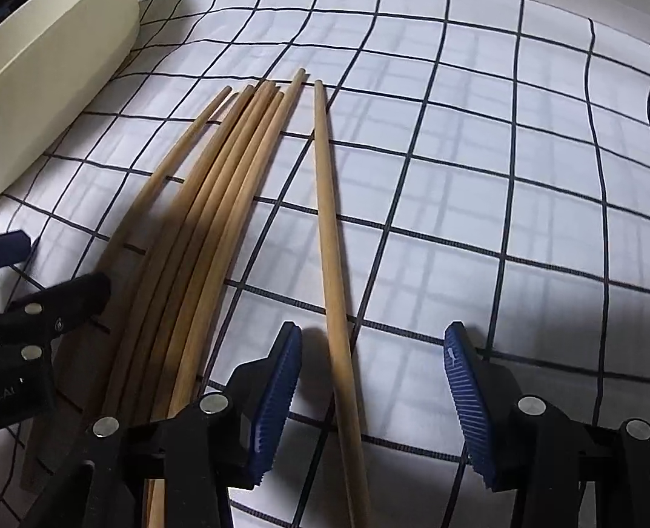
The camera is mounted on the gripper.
What's the distance to the cloth at (x=552, y=174) from the camera position?
(a) 50.2 cm (b) 94.0 cm (c) 14.4 cm (d) 26.9 cm
(c) 14.4 cm
Of point (x=188, y=51) and point (x=529, y=292), is the latter farther from the camera?
(a) Yes (b) No
(b) No
For this image, determine the depth of the lone chopstick at (x=337, y=295).
(a) 37.0 cm (b) 18.7 cm (c) 13.3 cm (d) 26.3 cm
(c) 13.3 cm
Quick one: depth of point (x=415, y=2)?
(a) 31.4 cm (b) 19.1 cm
(b) 19.1 cm
Can you tell if point (x=320, y=320) is closer to the camera than point (x=202, y=27)?
(a) Yes (b) No
(a) Yes
what depth is point (x=361, y=393) at
(a) 7.0 cm (b) 11.9 cm (c) 4.1 cm (d) 20.3 cm
(b) 11.9 cm
I need to know if point (x=642, y=258) is closer than 20 cm to the camera.
(a) No (b) Yes
(b) Yes
